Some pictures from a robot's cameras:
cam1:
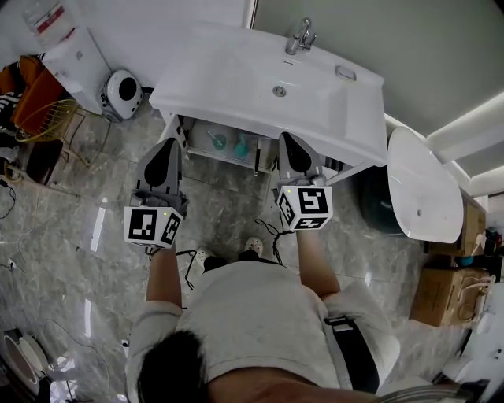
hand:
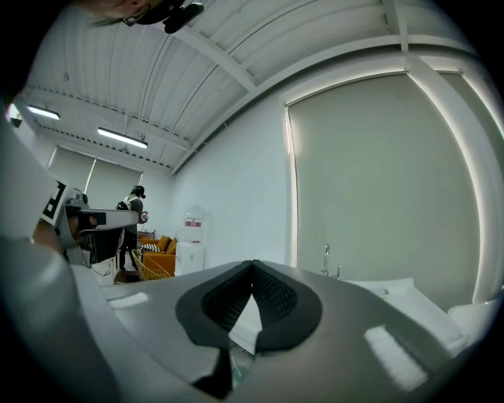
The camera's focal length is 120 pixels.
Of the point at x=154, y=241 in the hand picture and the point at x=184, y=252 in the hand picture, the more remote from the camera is the point at x=154, y=241 in the hand picture.
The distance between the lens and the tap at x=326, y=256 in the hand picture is 0.50 m.
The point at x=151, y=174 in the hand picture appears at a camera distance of 3.20 m.
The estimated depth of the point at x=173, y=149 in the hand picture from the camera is 2.66 m.
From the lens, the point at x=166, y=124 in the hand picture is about 1.83 m away.
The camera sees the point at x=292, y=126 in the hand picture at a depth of 1.13 m.
